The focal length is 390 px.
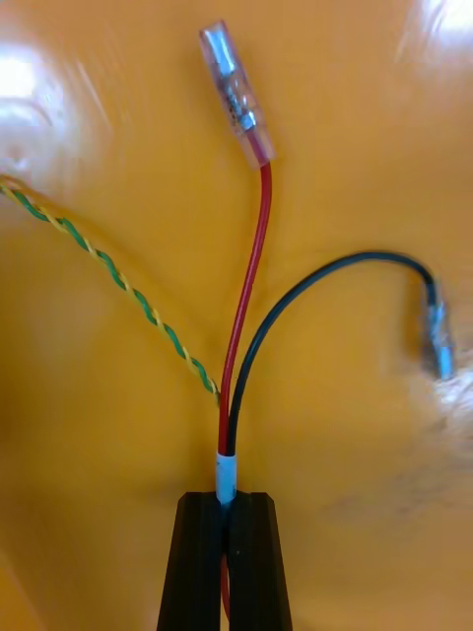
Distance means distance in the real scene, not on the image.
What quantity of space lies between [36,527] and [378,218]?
0.126 metres

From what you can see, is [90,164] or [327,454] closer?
[90,164]

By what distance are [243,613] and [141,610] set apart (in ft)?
0.256

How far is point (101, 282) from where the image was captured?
3.38 inches

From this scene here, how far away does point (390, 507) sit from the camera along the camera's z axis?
0.362 feet

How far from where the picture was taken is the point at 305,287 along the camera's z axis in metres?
0.086

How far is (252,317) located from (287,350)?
0.012 meters

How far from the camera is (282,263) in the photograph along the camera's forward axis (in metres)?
0.084

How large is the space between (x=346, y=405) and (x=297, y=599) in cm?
7.7

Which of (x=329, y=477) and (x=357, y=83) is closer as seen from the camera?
(x=357, y=83)

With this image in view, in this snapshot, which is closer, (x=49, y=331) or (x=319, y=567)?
(x=49, y=331)

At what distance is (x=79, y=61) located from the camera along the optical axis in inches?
2.76

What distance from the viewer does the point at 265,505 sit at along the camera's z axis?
9.7cm

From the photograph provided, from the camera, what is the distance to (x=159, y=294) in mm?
87

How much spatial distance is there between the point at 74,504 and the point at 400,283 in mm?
106

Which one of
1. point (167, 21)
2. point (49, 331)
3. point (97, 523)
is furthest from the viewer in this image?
point (97, 523)

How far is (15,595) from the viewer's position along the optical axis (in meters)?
0.123

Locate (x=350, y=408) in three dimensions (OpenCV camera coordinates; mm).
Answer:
(31, 24, 98)

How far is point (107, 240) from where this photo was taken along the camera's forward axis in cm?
8.2

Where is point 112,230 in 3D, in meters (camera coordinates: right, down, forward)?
(-0.024, -0.018, 0.081)

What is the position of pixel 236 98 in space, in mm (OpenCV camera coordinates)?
(1, -40, 71)

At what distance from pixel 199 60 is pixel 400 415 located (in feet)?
0.300

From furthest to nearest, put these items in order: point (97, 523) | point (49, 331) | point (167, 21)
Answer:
point (97, 523), point (49, 331), point (167, 21)
